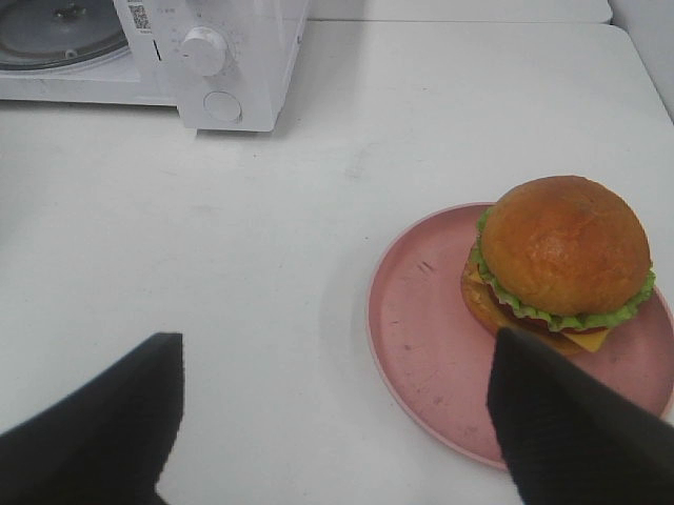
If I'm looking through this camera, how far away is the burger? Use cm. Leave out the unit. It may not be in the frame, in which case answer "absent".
31.6
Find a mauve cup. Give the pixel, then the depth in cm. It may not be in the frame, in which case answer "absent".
absent
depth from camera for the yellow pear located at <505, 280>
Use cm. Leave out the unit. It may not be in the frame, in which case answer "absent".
absent
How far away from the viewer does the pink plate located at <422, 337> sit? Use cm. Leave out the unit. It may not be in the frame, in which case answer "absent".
39.0
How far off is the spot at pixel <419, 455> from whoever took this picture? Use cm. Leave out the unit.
34.3
